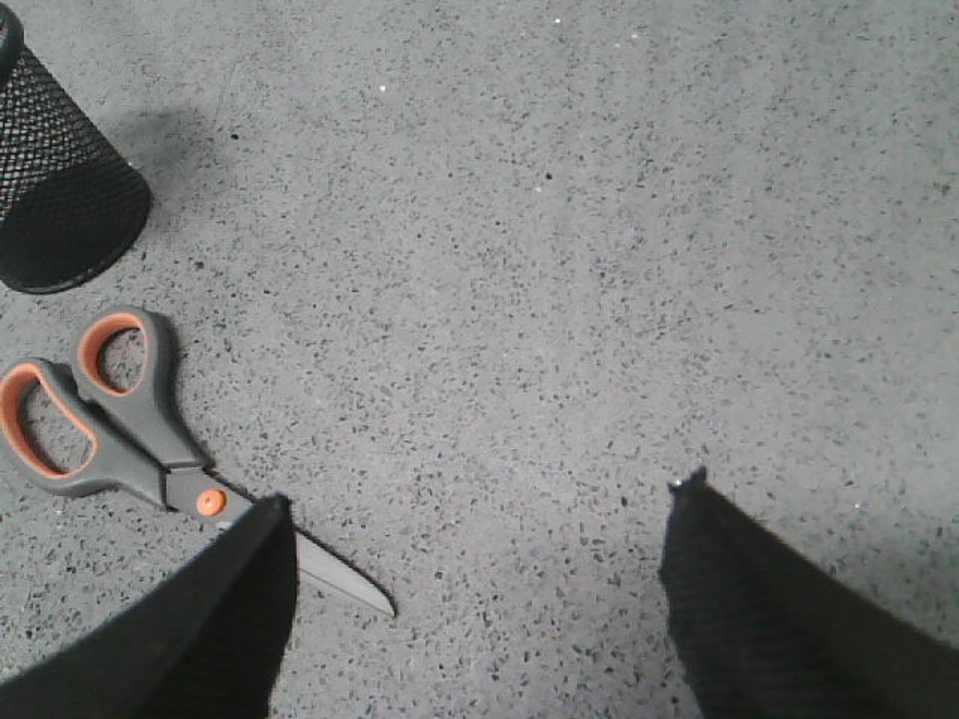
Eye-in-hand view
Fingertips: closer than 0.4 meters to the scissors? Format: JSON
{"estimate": true}
